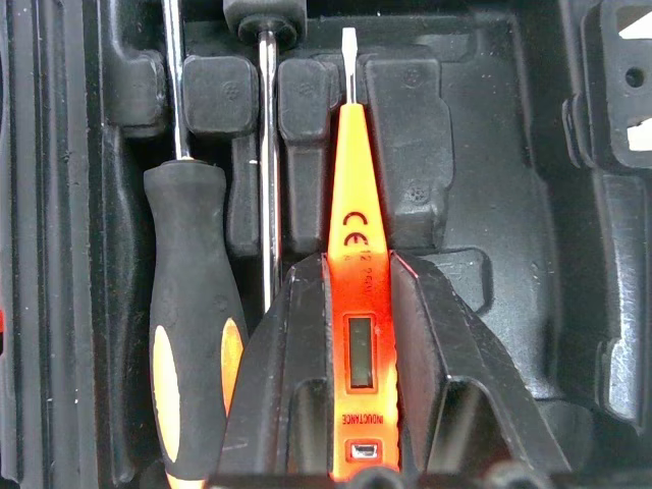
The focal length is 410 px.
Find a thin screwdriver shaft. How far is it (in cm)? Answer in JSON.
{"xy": [267, 153], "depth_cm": 10.1}
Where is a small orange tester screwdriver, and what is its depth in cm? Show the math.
Position in the image: (359, 233)
Edge pixels: (327, 254), (387, 253)
Span in the image = √((387 − 327)² + (254 − 253)²) = 60 px
Actual span ≈ 1.4 cm
Depth = focal length × actual span ÷ span in the image = 410 × 1.4 ÷ 60 = 9.6 cm
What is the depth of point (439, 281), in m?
0.084
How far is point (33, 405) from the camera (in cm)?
8.7
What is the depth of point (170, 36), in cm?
10.2
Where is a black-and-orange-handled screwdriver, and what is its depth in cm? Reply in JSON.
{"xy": [195, 307], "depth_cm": 9.4}
